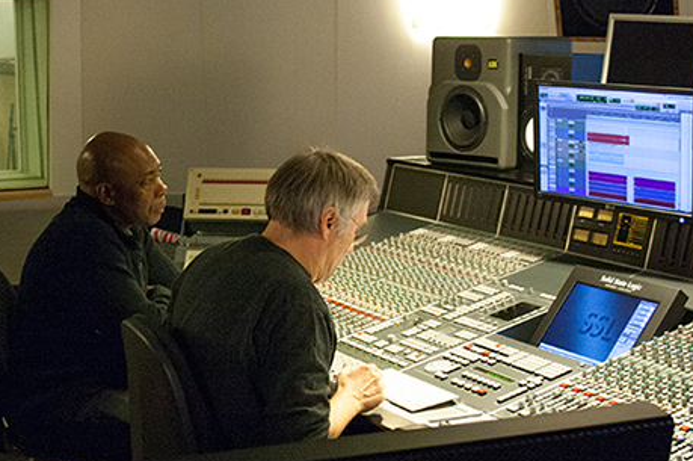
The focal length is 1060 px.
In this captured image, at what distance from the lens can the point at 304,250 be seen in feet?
6.33

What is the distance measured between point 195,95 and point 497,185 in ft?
5.70

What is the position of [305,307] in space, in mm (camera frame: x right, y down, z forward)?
(-69, 130, 1796)

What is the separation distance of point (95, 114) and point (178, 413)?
112 inches

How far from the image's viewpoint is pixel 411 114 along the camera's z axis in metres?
4.54

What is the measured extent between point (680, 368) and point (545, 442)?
56.3 inches

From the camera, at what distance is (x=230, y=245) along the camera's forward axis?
6.34 feet

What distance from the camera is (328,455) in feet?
2.17

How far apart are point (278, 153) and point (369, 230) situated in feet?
4.44

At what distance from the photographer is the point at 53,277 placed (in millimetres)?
2549

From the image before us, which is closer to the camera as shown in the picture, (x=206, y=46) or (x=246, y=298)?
(x=246, y=298)

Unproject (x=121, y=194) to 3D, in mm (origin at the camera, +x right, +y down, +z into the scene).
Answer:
(-586, -94, 2752)

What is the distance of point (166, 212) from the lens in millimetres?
4130

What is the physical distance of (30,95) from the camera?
14.6 feet

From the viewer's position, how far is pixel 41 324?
2.53 m

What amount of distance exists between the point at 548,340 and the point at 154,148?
247cm

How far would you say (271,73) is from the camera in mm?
4469

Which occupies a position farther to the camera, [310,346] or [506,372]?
[506,372]

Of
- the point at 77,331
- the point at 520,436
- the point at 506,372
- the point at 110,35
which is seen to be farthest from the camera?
the point at 110,35

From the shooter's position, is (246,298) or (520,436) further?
(246,298)

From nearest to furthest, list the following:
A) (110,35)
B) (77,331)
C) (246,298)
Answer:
(246,298)
(77,331)
(110,35)

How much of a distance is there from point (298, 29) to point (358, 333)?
2314 millimetres

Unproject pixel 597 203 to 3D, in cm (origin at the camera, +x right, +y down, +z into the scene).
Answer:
(65, -7, 276)
